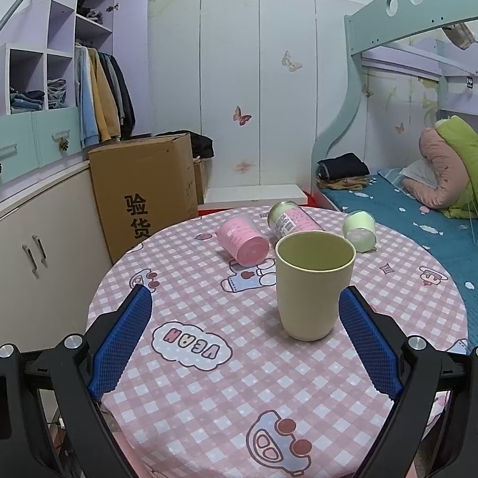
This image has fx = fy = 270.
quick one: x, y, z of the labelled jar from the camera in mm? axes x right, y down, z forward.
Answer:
(71, 2, 411)
